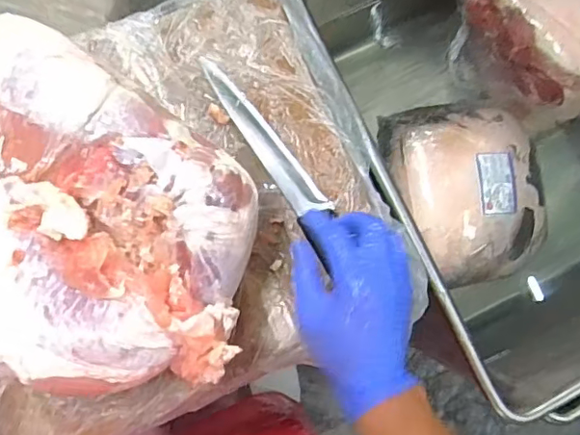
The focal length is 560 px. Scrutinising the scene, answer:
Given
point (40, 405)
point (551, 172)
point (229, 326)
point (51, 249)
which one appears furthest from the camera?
point (551, 172)

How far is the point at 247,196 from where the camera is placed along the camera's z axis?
1.541 feet

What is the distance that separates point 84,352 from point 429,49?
35.27 inches

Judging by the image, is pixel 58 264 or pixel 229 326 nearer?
pixel 58 264

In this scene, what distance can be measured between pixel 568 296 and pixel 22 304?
0.956 meters

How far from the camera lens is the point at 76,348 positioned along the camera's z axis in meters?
0.432

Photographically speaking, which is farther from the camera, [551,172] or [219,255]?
[551,172]

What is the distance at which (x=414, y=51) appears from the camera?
43.06 inches

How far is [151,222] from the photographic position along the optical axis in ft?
1.449

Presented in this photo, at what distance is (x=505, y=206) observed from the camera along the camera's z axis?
0.922 metres

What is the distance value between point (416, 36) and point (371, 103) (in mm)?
157

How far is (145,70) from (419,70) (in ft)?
2.172

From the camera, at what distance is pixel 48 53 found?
1.462 ft

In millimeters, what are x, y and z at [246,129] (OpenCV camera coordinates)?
(-46, -94, 600)

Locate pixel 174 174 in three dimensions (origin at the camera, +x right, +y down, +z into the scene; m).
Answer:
(-0.088, -0.033, 0.437)

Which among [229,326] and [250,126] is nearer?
[229,326]

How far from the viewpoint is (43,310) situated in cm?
42.5

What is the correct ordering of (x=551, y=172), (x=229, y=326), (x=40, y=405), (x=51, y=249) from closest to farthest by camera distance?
(x=51, y=249) → (x=229, y=326) → (x=40, y=405) → (x=551, y=172)

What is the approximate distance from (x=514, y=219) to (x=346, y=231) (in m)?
0.584

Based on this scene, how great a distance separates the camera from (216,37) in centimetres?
60.6

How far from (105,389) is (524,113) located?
85.8 cm

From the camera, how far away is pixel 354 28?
1.084 meters

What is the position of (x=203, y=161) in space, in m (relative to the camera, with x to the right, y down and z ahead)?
(-0.068, -0.045, 0.448)
